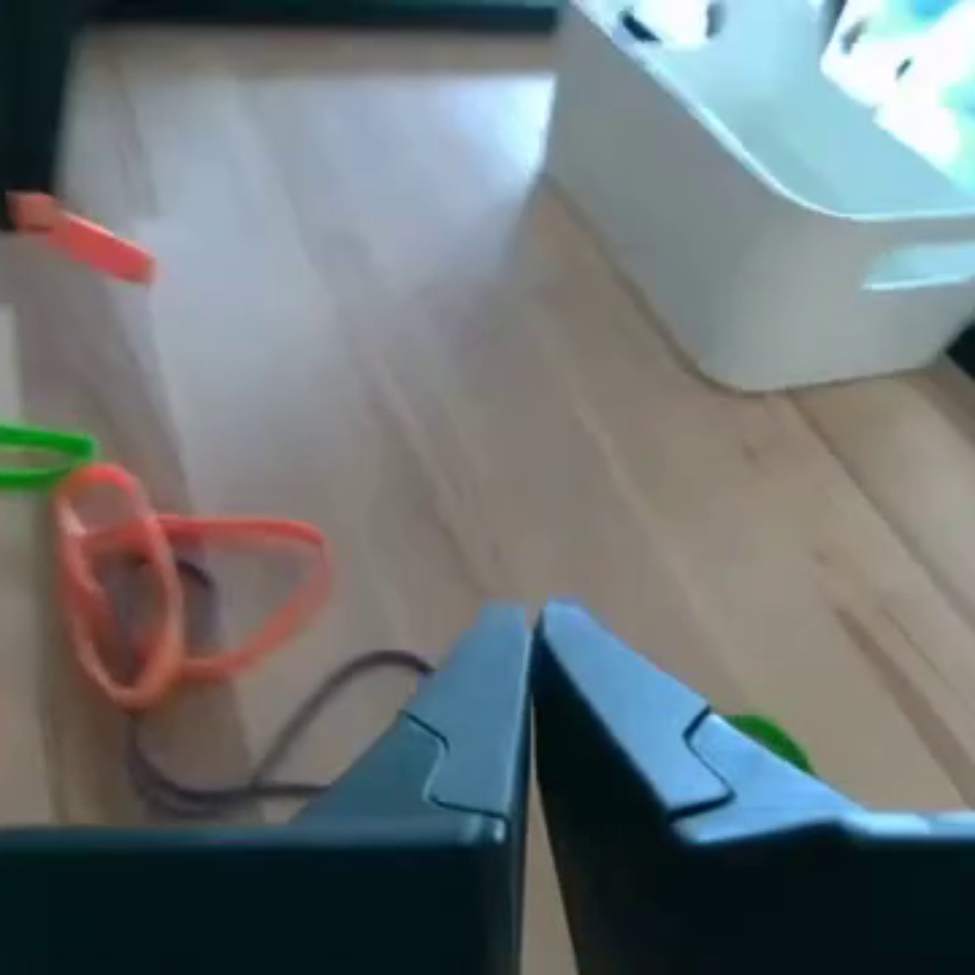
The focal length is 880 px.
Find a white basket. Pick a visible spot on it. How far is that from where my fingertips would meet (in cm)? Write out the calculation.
Where the fingertips would meet: pixel (540, 637), depth ~ 10.9 cm
White basket: pixel (808, 253), depth ~ 28.0 cm
Ahead = object depth - fingertip depth = 28.0 - 10.9 = 17.1 cm
Right of the fingertips ~ 10.2 cm
Down from the fingertips ~ -9.4 cm
Straight-line distance = sqrt(ahead**2 + right**2 + down**2) = sqrt(17.1**2 + 10.2**2 + (-9.4)**2) = 22.0 cm
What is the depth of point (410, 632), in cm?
23.9
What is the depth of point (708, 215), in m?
0.305
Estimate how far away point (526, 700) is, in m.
0.077
